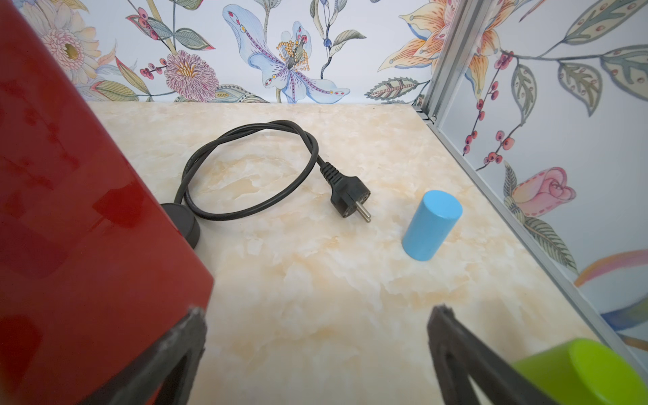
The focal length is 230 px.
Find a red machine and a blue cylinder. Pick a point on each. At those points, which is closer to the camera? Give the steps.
Red machine: at (70, 210), depth ≈ 7.9 cm
Blue cylinder: at (431, 226), depth ≈ 18.3 cm
Compare the depths: 7.9 < 18.3
Closer to the camera: red machine
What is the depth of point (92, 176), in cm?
8.7
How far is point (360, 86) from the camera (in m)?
0.448
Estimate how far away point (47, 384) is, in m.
0.073
